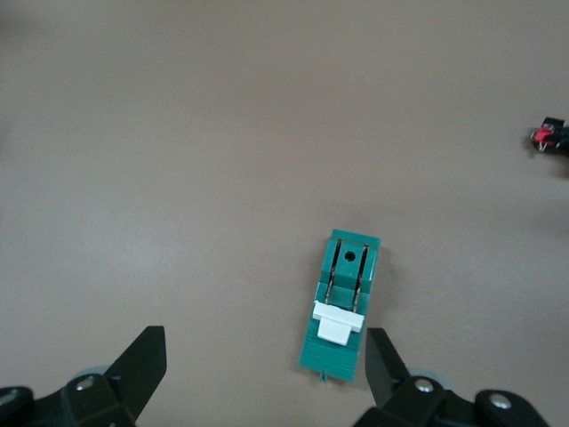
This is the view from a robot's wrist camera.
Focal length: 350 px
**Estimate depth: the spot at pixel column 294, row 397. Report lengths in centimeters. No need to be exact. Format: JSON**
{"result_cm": 29}

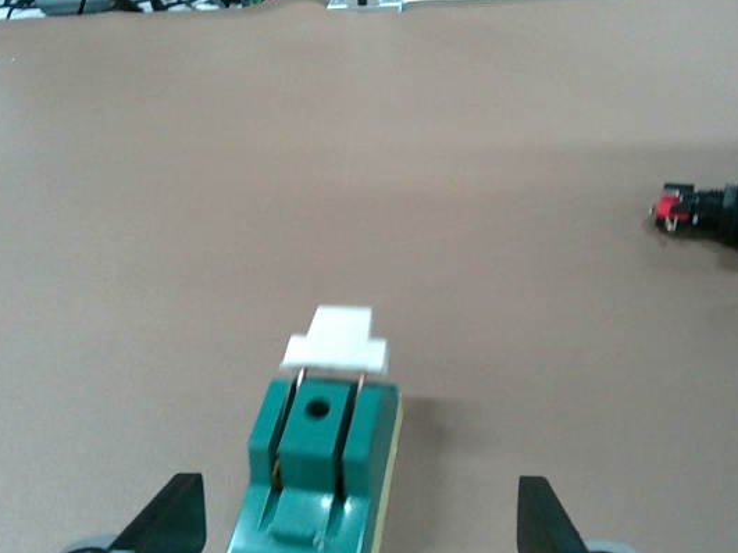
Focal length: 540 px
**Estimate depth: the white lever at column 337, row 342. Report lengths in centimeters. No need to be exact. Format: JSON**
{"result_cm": 20}

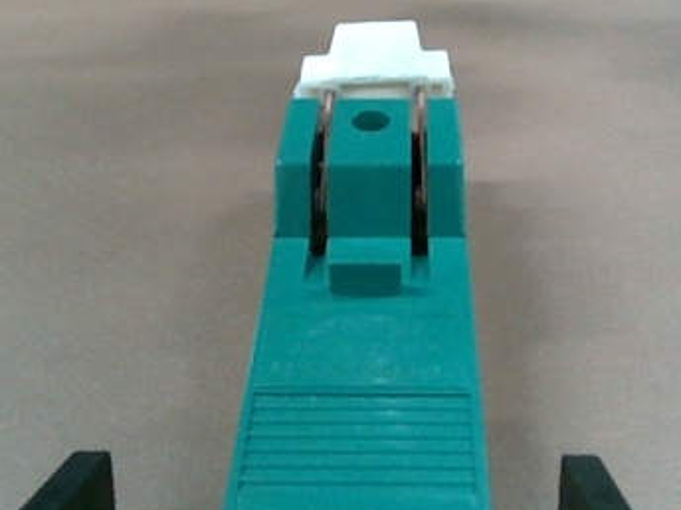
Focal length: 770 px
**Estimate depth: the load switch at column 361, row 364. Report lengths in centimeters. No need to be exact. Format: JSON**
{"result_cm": 14}

